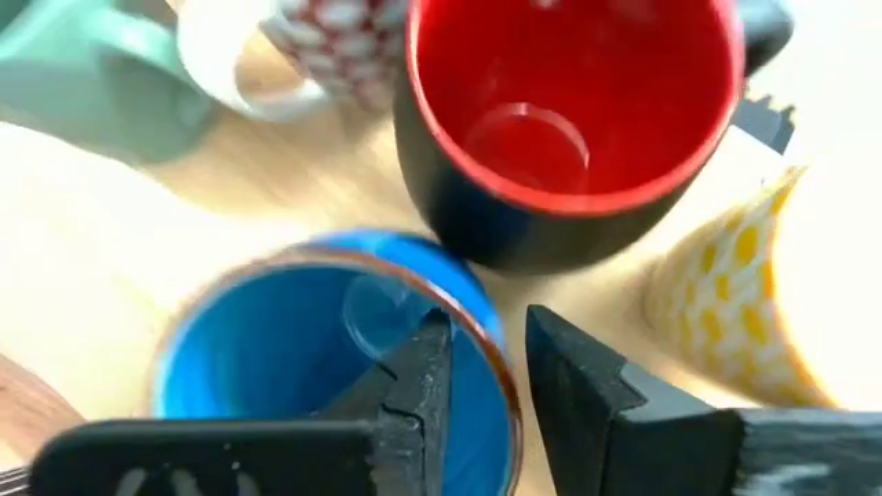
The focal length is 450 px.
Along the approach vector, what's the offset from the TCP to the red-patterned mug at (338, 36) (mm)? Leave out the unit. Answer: 74
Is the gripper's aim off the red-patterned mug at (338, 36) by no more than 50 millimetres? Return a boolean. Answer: false
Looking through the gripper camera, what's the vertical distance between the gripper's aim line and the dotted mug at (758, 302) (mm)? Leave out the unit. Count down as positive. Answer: -4
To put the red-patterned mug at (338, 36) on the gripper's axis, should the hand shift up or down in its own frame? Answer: up
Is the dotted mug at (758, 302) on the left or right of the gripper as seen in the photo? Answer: right
